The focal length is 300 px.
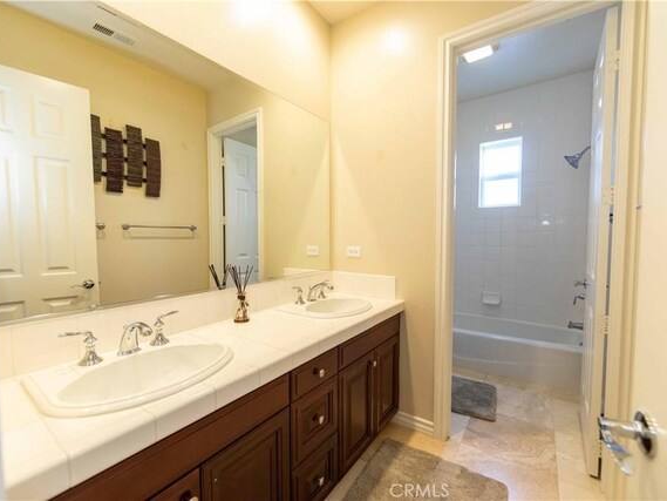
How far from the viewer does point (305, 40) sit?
6.69 ft

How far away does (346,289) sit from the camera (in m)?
2.26

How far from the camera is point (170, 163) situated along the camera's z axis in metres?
1.37

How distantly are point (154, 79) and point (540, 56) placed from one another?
9.86 feet

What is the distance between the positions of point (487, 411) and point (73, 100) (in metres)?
2.86

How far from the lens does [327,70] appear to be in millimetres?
2269

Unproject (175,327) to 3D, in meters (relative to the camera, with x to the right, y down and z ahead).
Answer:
(-0.70, 0.34, 1.34)

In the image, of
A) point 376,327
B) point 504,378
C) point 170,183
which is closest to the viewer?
point 170,183

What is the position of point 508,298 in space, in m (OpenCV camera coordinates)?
(1.90, 0.52, 3.35)

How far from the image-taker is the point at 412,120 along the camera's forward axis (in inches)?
76.1

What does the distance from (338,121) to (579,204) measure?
247 cm

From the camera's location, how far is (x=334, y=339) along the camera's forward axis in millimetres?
1374

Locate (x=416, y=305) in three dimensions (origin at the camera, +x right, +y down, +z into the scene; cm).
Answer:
(53, 35, 197)

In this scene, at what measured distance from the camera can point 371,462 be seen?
1702 millimetres

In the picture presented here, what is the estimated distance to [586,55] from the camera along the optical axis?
2.60 metres

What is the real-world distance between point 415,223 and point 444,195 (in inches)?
9.7

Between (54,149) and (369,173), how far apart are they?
1.64 meters

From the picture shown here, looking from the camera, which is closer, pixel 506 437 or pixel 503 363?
pixel 506 437

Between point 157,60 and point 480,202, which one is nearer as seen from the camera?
point 157,60

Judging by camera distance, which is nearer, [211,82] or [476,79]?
[211,82]

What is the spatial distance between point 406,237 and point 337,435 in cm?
120

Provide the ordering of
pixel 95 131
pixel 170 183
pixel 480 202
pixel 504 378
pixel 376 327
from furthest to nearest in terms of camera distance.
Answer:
pixel 480 202 → pixel 504 378 → pixel 376 327 → pixel 170 183 → pixel 95 131

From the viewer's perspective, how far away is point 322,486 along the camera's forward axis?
1.35m
